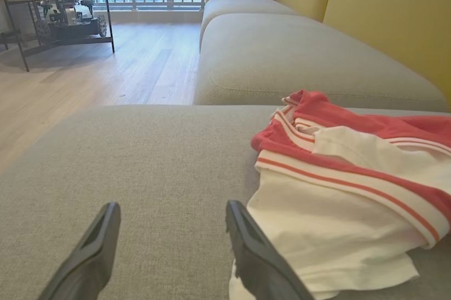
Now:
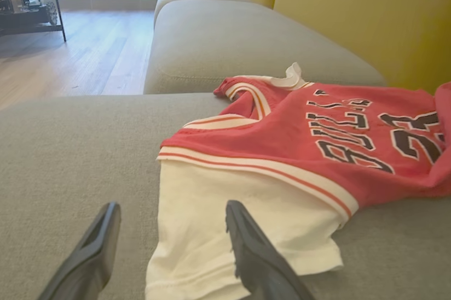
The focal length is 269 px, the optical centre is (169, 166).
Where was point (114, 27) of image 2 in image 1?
[159, 39]
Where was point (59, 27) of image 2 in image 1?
[109, 39]
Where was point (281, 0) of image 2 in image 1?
[331, 14]
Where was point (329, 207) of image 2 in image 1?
[403, 220]
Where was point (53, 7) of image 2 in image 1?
[104, 20]
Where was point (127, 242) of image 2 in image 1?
[206, 238]
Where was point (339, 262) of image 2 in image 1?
[413, 271]
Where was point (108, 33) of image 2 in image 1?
[153, 44]
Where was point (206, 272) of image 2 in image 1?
hidden
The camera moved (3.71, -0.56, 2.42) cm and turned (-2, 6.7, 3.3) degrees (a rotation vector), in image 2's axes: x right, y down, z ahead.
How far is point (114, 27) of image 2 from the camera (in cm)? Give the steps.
Match in image 1: (159, 39)
Lens distortion: small
Without the rotation = (159, 39) rotated by (2, -6.7, -3.3) degrees = (119, 27)
Parallax in x = 119 - 114 = 5 px, too small to triangulate
Depth by eye ≈ 211.9 cm
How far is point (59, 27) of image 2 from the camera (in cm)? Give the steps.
Match in image 1: (109, 39)
Lens distortion: small
Without the rotation = (109, 39) rotated by (2, -6.7, -3.3) degrees = (66, 27)
Parallax in x = 66 - 59 = 7 px, too small to triangulate
Depth by eye ≈ 178.5 cm
